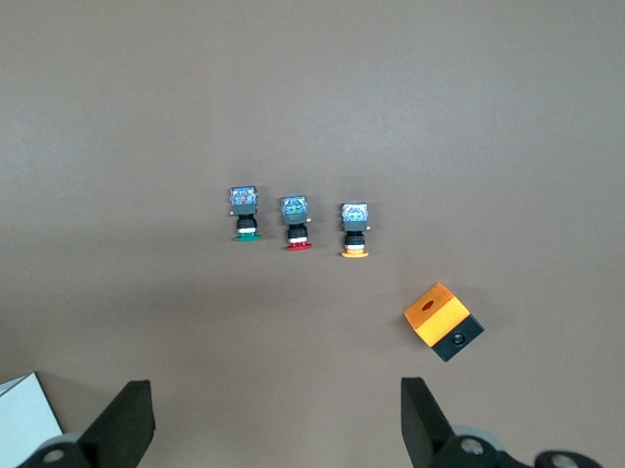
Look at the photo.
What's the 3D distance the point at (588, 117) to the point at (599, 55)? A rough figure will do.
0.08 metres or so.

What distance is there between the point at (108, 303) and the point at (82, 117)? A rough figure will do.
Best guess: 0.28 metres.

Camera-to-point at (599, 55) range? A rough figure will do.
Its depth is about 0.59 metres.

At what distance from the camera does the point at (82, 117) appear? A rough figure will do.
0.60 metres or so.

